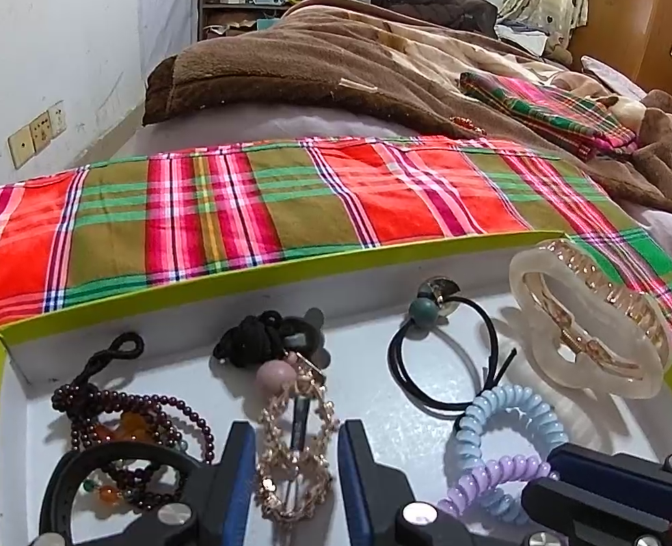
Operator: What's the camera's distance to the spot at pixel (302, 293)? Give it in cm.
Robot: approximately 16.5 centimetres
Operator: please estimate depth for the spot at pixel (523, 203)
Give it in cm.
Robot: approximately 30.1 centimetres
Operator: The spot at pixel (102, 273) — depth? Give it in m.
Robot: approximately 0.178 metres
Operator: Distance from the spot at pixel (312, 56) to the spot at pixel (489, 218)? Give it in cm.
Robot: approximately 30.2 centimetres
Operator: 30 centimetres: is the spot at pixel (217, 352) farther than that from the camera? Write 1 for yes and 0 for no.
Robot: 0
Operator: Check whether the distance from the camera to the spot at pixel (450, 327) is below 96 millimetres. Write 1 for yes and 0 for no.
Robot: 0
